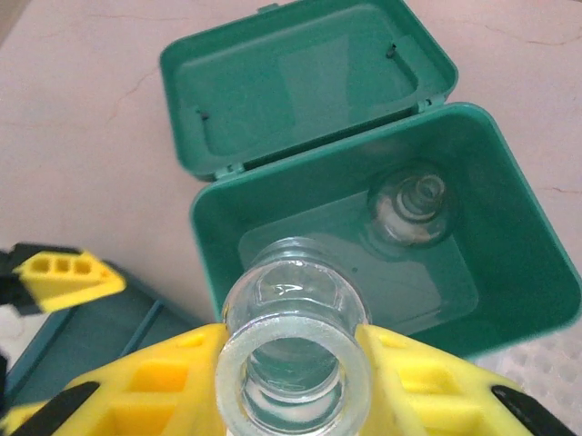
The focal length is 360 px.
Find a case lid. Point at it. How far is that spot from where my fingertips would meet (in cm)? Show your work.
Where the fingertips would meet: pixel (294, 345), depth ≈ 9.4 cm
Case lid: pixel (285, 81), depth ≈ 31.6 cm
Ahead = object depth − fingertip depth = 31.6 − 9.4 = 22.2 cm
Right of the fingertips ≈ -0.4 cm
Down from the fingertips ≈ -15.5 cm
Total distance = √(ahead² + right² + down²) = √(22.2² + (-0.4)² + (-15.5)²) = 27.1 cm
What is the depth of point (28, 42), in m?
0.439
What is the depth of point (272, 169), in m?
0.243
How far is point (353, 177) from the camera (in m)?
0.308
